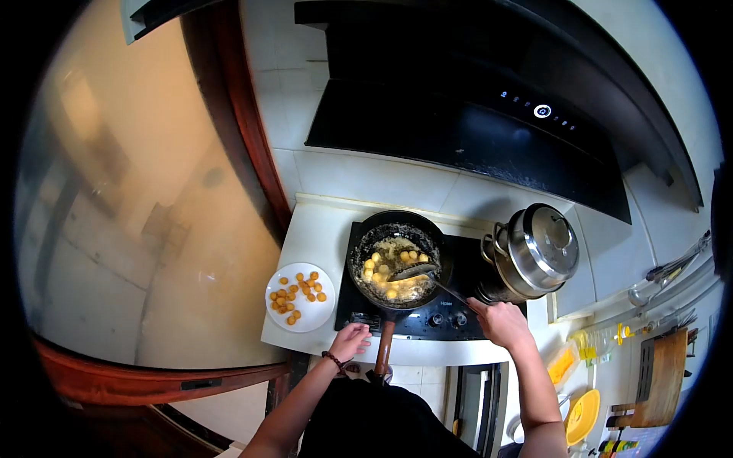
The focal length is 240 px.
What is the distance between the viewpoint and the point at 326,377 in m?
0.422

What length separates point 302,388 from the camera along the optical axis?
1.290ft

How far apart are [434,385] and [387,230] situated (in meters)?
1.204

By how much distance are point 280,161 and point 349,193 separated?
306mm

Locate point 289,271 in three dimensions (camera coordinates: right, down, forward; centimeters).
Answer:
(-30.6, 17.6, 81.2)

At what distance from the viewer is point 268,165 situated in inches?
29.67

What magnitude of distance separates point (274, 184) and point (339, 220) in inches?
11.35

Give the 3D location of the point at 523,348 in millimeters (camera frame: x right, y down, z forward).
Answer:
(273, 226, 316)

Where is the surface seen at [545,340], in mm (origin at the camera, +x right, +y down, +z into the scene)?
(751, 505, 717)

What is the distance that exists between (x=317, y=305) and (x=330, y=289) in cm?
7.4

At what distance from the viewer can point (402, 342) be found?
2.374ft

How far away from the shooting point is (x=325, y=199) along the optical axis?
0.951 meters

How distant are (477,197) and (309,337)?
0.781m

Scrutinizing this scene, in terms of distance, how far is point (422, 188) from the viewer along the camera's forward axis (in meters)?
0.829

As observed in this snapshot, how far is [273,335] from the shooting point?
2.219ft

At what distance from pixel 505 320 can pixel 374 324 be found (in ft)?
1.547

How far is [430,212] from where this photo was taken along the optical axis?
36.56 inches

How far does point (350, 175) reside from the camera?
0.823m
